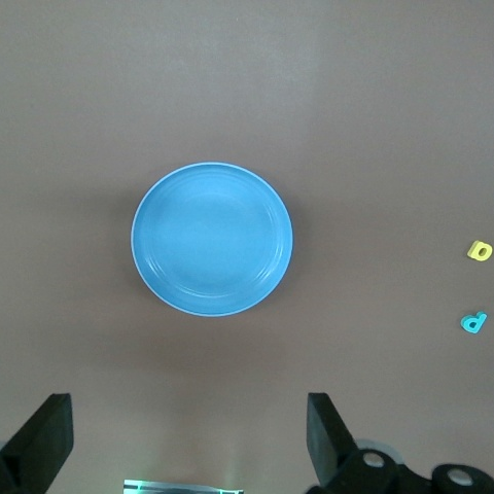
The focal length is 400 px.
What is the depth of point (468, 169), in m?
0.49
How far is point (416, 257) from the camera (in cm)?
52.5
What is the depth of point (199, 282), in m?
0.52
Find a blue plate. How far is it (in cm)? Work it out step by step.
Position in the image: (211, 236)
Endpoints: (132, 239), (291, 239)
Apparent size = 291 - 132 = 159 px
True size ≈ 19.6 cm
Distance from the camera = focal length × true size / apparent size = 400 × 19.6 / 159 = 49.3 cm
